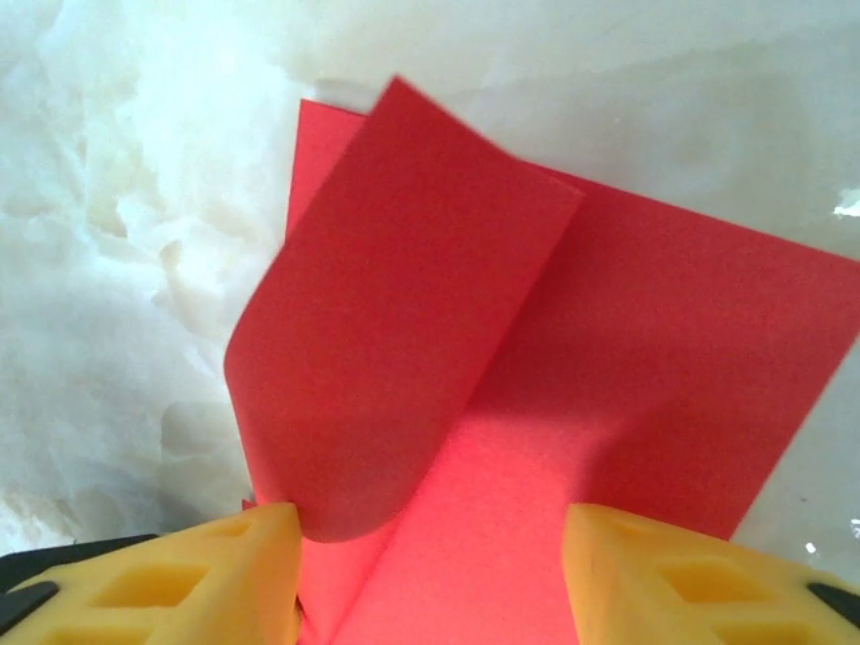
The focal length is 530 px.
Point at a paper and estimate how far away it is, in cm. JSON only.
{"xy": [645, 364], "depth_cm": 8.4}
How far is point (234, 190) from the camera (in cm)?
11.0
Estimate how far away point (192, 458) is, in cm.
14.3
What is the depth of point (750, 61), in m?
0.068
